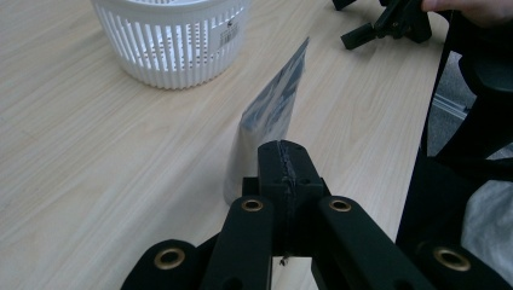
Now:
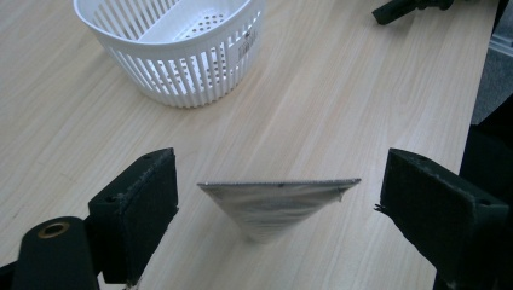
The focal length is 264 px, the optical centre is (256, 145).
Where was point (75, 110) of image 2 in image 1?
[53, 78]
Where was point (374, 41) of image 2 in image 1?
[341, 61]
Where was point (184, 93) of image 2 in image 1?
[165, 70]
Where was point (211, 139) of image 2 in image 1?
[184, 118]
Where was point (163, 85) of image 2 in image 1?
[147, 58]
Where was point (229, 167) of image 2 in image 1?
[198, 144]
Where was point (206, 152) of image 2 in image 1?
[177, 129]
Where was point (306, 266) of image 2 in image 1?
hidden
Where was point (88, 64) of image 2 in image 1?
[76, 42]
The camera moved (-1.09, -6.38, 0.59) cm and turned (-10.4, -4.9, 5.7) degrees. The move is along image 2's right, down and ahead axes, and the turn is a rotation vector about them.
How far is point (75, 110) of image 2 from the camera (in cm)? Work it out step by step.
Same point in image 1: (53, 78)
Lens distortion: small
Without the rotation = (53, 78) rotated by (10.4, 4.9, -5.7) degrees = (69, 50)
Parallax in y = 50 − 110 = -60 px
Pixels from centre = 50 − 145 = -95 px
Depth = (focal length × move down − pixels from centre × move ahead) / parallax = (264 × (-6.38) − (-95) × 0.59) / (-60) = (-1684.32 − (-56.05)) / (-60) = -1628.27 / (-60) = 27.1 cm
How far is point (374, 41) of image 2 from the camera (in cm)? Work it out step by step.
Same point in image 1: (341, 61)
Lens distortion: small
Without the rotation = (341, 61) rotated by (10.4, 4.9, -5.7) degrees = (363, -10)
Parallax in y = -10 − 41 = -51 px
Pixels from centre = -10 − 145 = -155 px
Depth = (focal length × move down − pixels from centre × move ahead) / parallax = (264 × (-6.38) − (-155) × 0.59) / (-51) = (-1684.32 − (-91.45)) / (-51) = -1592.87 / (-51) = 31.2 cm
